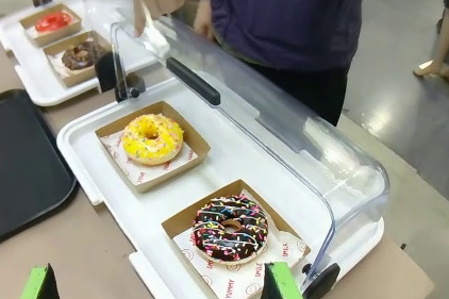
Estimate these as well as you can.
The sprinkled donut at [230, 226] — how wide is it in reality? Roughly 0.090 meters.
